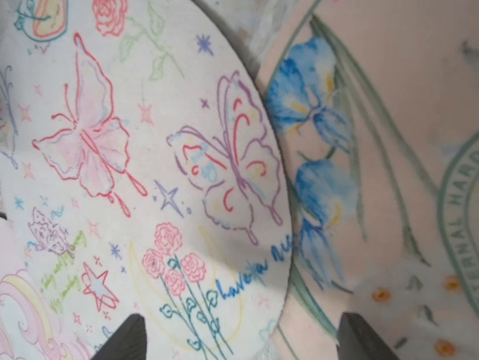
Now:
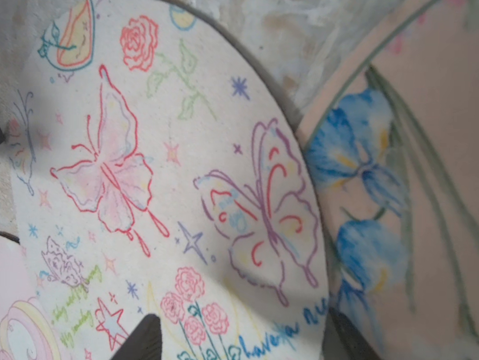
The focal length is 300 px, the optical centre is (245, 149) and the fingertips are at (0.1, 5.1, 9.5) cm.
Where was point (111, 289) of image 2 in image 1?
[95, 253]
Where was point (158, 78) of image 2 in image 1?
[129, 42]
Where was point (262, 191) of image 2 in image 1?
[229, 141]
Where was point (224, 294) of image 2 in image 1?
[201, 242]
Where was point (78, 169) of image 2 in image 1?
[58, 138]
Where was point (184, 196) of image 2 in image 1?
[159, 155]
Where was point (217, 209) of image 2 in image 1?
[190, 163]
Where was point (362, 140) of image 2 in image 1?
[311, 86]
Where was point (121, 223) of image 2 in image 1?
[102, 187]
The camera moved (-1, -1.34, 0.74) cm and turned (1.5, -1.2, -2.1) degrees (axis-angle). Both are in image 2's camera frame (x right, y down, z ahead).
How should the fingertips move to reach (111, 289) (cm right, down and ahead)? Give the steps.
In image 1: (95, 253)
Lens distortion: small
Corrected for the turn = (95, 253) rotated by (-1.5, 1.2, 2.1) degrees = (98, 255)
Parallax in y = 255 - 289 = -34 px
Pixels from centre = 255 - 149 = 106 px
Depth = (focal length × move down - pixels from centre × move ahead) / parallax = (300 × (-1.34) - 106 × 0.74) / (-34) = (-402 - 78.44) / (-34) = -480.44 / (-34) = 14.1 cm
Right of the camera ≈ -6.3 cm
Down from the camera ≈ 6.1 cm
From the fingertips = (right, down, depth) - fingertips = (-6.3, 6.1, 14.1) - (0.1, 5.1, 9.5) = (-6.4, 1.0, 4.6) cm
Between the fingers? no
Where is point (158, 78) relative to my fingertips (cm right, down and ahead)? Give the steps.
In image 1: (129, 42)
Lens distortion: small, but non-square pixels can throw off triangulation
Depth by eye ≈ 11.9 cm
Right of the camera ≈ -3.4 cm
Down from the camera ≈ -2.6 cm
From the fingertips = (right, down, depth) - fingertips = (-3.4, -2.6, 11.9) - (0.1, 5.1, 9.5) = (-3.5, -7.7, 2.4) cm
Between the fingers? no
